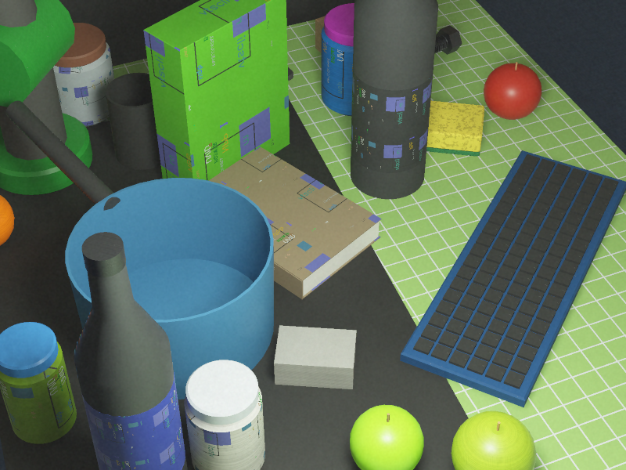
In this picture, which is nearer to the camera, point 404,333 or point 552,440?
point 552,440

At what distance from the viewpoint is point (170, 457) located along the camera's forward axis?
0.953 m

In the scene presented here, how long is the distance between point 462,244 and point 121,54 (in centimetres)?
70.6

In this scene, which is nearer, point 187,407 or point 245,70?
point 187,407

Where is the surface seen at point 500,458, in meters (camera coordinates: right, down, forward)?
(0.161, 0.192, 0.964)

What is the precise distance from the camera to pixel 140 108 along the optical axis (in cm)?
128.1

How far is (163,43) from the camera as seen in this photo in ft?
3.819

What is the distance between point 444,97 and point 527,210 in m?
0.245

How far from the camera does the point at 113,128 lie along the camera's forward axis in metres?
1.319

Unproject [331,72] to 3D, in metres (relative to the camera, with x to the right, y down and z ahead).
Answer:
(0.023, -0.200, 1.378)

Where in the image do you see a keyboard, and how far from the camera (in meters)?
(516, 278), 1.183 meters

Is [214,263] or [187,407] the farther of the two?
[214,263]

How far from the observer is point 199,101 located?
1.211m

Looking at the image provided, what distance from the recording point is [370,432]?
989 mm

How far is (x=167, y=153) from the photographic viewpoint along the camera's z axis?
1.280 meters

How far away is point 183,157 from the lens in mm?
1258

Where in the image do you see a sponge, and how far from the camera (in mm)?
(455,128), 1347 mm

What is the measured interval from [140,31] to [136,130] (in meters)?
0.435

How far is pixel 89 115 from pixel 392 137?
394mm
